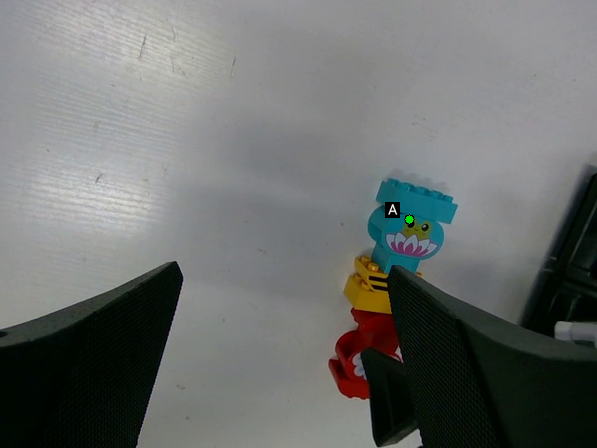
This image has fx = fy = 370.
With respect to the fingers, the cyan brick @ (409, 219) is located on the right.
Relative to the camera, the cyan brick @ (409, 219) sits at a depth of 12.3 in.
